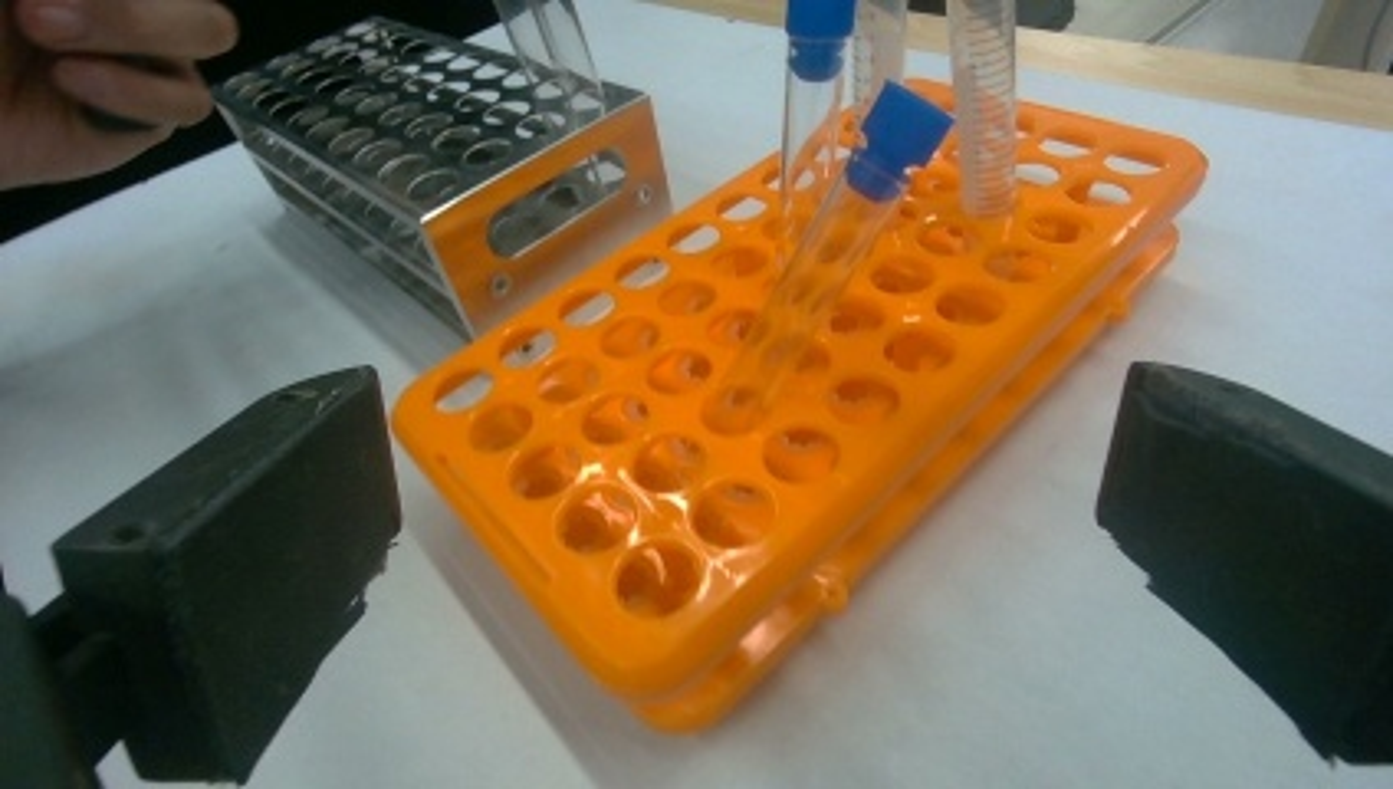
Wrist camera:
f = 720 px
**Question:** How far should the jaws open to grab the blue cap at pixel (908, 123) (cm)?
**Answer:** 1.4

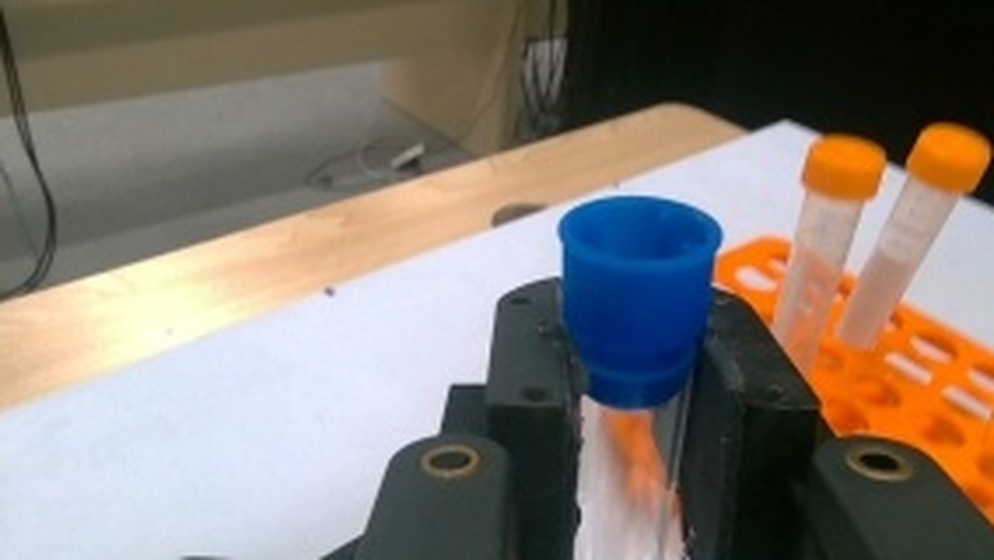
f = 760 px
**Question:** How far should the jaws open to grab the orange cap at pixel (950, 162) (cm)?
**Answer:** 2.1

